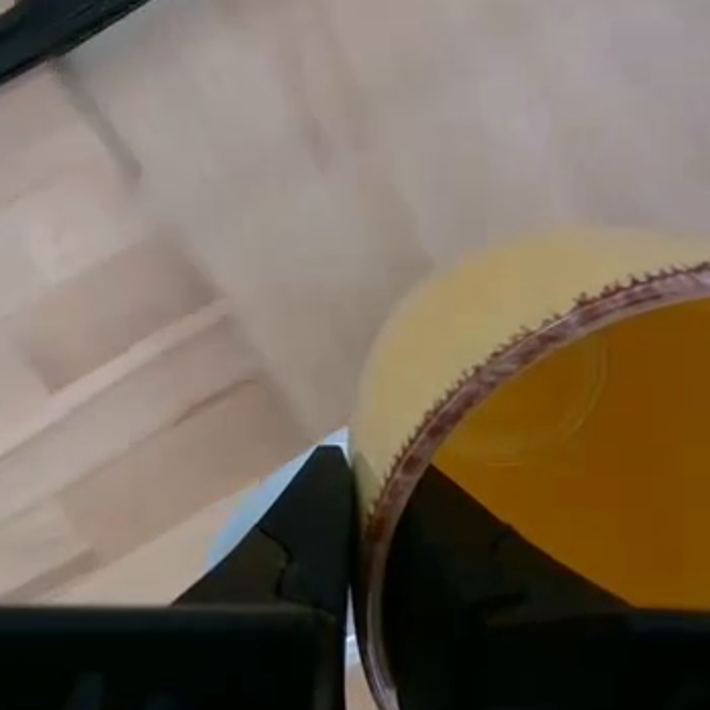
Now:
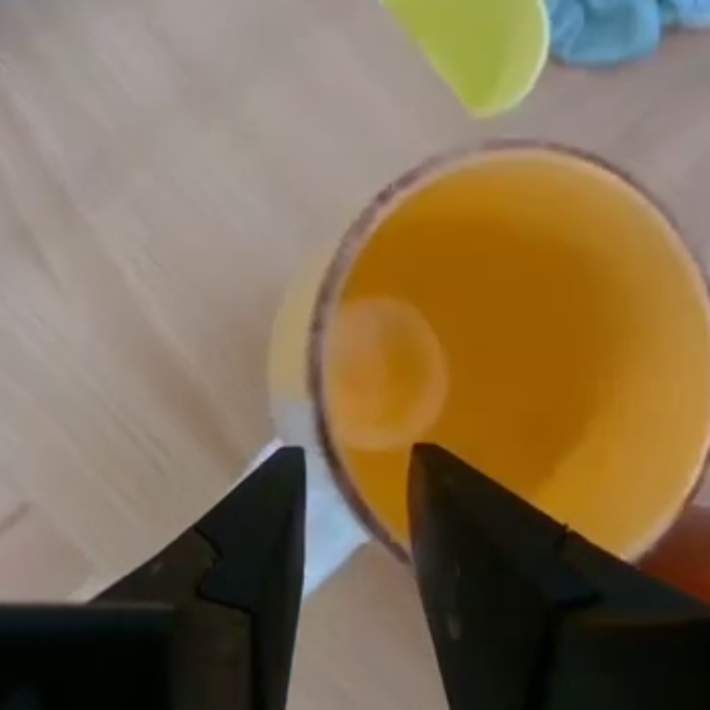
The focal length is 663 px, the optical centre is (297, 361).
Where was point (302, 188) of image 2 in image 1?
[583, 126]
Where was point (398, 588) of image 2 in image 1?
hidden
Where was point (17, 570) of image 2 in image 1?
[190, 458]
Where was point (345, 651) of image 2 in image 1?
hidden
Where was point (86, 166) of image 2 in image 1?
[381, 74]
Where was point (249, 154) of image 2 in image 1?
[538, 83]
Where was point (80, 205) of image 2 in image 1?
[370, 112]
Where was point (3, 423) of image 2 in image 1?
[268, 311]
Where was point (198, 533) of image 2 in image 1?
on the gripper
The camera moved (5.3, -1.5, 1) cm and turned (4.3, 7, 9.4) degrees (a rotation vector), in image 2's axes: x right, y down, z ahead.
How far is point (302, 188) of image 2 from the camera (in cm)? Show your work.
In image 1: (583, 126)
Lens distortion: small
With the camera's turn undone = (583, 126) rotated by (-4.3, -7, -9.4) degrees = (451, 154)
Disparity in x = 451 - 302 = 149 px
Pixels from centre = 451 - 297 = 154 px
Depth = (focal length × move right - pixels from centre × move ahead) / disparity = (663 × 5.3 - 154 × 1) / 149 = (3513.9 - 154) / 149 = 3359.9 / 149 = 22.5 cm
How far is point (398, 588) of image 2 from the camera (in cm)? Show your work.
In image 1: hidden, so can't triangulate
Depth by eye ≈ 23.0 cm
